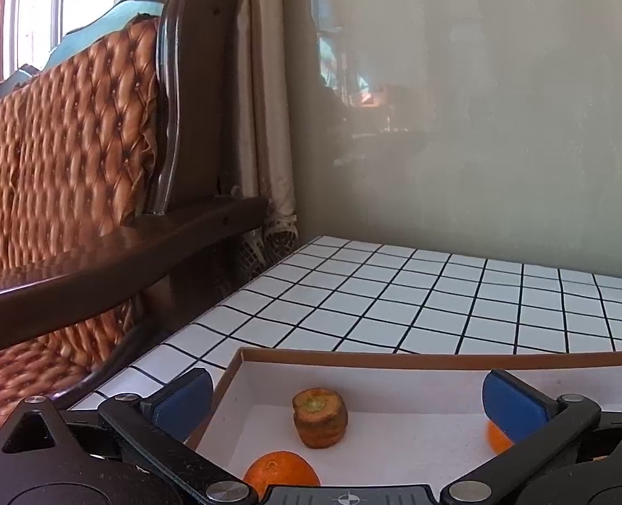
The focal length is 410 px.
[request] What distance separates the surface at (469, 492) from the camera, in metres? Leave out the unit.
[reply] 0.056
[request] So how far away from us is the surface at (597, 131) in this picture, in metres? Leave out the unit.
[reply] 0.418
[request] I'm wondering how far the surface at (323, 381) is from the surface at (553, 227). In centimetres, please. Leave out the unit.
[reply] 40.7
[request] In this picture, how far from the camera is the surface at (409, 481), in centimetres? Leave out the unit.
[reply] 20.0
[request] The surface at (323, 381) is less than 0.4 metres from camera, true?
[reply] yes
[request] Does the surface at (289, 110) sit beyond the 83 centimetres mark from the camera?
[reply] no
